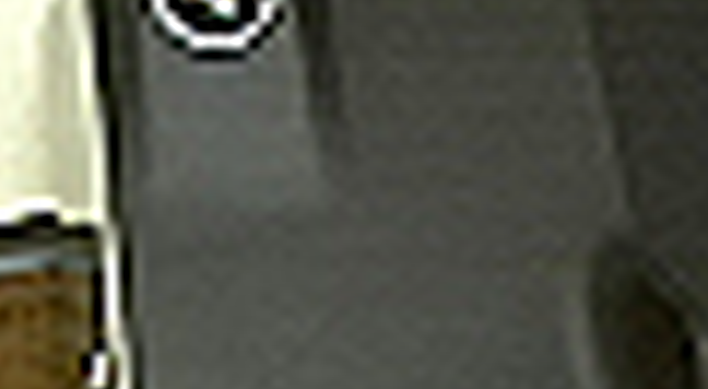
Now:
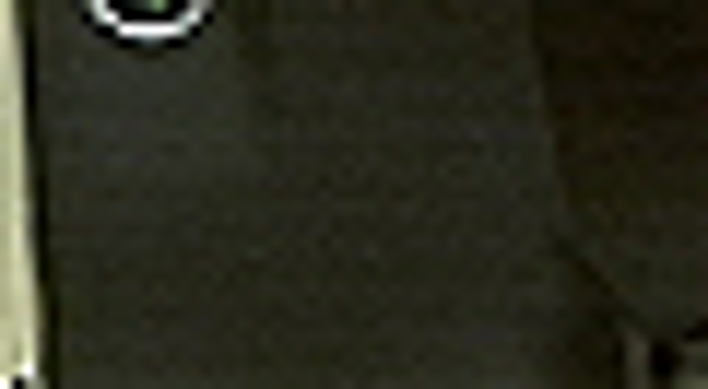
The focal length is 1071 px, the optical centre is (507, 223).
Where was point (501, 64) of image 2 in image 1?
[561, 65]
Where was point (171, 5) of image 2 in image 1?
[240, 16]
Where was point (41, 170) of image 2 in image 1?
[120, 181]
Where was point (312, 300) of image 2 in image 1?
[385, 302]
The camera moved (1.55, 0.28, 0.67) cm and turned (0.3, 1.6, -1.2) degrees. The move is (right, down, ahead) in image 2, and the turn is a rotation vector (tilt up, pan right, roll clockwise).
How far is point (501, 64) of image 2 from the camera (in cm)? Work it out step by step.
In image 1: (561, 65)
Lens distortion: small
With the camera's turn undone = (561, 65) rotated by (-0.3, -1.6, 1.2) degrees = (534, 72)
Disparity in x = 534 - 501 = 33 px
Pixels from centre = 534 - 507 = 27 px
Depth = (focal length · move right - pixels from centre · move ahead) / disparity = (1071 · 1.55 - 27 · 0.67) / 33 = (1660.05 - 18.09) / 33 = 1641.96 / 33 = 49.8 cm
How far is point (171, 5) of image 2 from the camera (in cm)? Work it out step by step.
In image 1: (240, 16)
Lens distortion: small
With the camera's turn undone = (240, 16) rotated by (-0.3, -1.6, 1.2) degrees = (213, 14)
Disparity in x = 213 - 171 = 42 px
Pixels from centre = 213 - 507 = -294 px
Depth = (focal length · move right - pixels from centre · move ahead) / disparity = (1071 · 1.55 - (-294) · 0.67) / 42 = (1660.05 - (-196.98)) / 42 = 1857.03 / 42 = 44.2 cm
